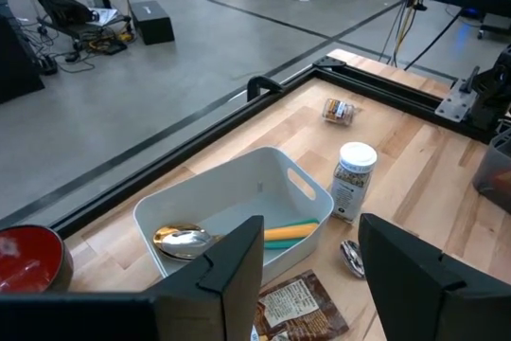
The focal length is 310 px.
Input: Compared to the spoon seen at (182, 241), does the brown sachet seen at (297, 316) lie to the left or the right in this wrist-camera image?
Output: right
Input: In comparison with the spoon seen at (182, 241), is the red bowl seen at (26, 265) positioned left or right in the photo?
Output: left
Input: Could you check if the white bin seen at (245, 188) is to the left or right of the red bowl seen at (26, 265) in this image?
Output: right
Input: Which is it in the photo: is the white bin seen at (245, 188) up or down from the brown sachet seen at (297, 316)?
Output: up
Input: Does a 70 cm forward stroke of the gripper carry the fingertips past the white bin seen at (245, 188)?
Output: yes
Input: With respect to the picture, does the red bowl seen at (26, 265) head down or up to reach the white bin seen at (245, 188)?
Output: up
